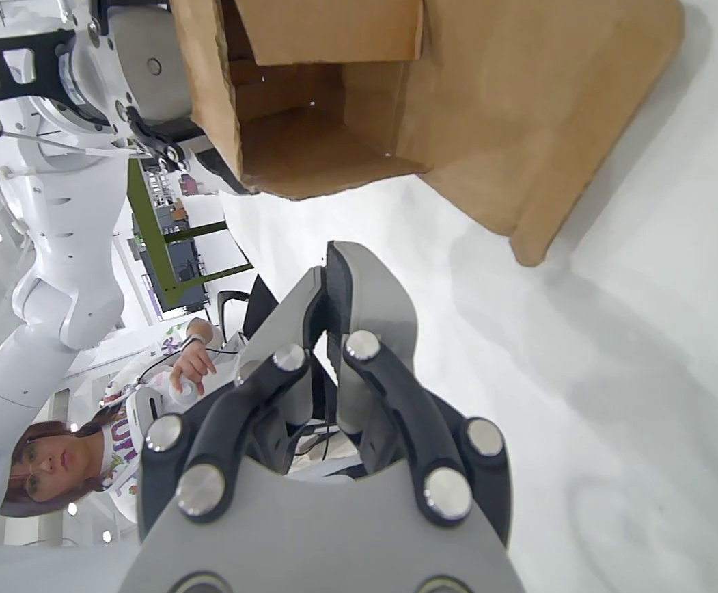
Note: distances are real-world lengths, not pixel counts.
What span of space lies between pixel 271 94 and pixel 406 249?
11.3cm

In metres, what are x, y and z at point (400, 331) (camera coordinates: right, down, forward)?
(0.011, 0.009, 0.093)

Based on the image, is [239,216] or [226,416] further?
[239,216]

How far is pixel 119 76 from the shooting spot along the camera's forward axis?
140 mm

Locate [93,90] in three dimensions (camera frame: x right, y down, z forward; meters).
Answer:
(-0.155, -0.119, 0.161)

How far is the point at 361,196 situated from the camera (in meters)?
0.20

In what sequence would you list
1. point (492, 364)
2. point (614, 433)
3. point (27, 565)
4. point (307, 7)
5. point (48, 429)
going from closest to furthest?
1. point (307, 7)
2. point (614, 433)
3. point (492, 364)
4. point (27, 565)
5. point (48, 429)

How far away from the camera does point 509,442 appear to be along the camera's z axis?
0.18 meters

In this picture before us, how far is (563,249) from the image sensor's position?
0.11m

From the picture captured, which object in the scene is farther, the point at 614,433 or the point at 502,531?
the point at 614,433

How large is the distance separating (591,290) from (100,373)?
5.99 metres

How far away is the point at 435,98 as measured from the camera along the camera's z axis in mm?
126

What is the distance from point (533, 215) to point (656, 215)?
0.03 metres

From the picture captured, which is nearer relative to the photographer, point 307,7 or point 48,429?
point 307,7

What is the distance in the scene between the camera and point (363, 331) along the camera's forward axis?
8.6cm

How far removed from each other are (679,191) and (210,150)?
19.4 centimetres

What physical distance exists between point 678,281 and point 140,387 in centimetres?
99.1

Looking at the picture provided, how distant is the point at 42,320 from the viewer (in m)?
0.38

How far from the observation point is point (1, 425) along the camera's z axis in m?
0.37

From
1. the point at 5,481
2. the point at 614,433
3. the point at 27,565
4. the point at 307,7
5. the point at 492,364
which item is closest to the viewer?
the point at 307,7

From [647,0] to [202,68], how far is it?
0.14 m

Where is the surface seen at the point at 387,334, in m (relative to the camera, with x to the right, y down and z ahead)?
(0.007, 0.010, 0.093)

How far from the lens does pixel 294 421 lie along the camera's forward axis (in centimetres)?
8.7
